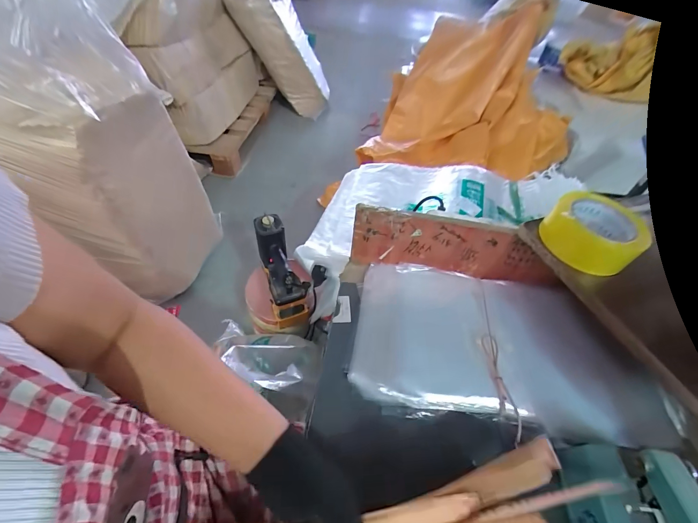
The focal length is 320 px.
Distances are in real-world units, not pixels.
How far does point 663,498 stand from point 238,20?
199.7cm

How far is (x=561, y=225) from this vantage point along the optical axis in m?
0.429

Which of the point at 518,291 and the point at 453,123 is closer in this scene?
the point at 518,291

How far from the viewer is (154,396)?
0.974ft

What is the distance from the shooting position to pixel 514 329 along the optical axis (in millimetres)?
498

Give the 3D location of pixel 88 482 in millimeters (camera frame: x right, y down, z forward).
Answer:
(-146, 124, 181)

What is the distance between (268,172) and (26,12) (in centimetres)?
81.7

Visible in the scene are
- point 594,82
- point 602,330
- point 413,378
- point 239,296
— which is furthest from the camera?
point 594,82

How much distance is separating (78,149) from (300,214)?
30.34 inches

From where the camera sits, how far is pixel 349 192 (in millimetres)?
926

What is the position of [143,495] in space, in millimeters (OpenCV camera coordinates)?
(-150, 171, 236)

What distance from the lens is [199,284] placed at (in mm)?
1138

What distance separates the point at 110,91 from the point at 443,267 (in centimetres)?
85.1

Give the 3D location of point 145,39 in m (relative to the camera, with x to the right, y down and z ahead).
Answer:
(-0.700, -0.763, 1.111)

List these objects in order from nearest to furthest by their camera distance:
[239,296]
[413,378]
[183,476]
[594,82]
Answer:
[183,476] < [413,378] < [239,296] < [594,82]

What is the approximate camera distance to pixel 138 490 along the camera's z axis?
0.229 metres

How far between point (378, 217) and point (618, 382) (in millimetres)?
413

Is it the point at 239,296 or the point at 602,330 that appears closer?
the point at 602,330

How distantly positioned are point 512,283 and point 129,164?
3.003 ft

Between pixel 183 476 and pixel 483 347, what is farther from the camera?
pixel 483 347

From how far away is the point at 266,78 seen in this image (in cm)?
174.0

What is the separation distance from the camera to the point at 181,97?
127.7 cm

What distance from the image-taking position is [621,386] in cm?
45.3
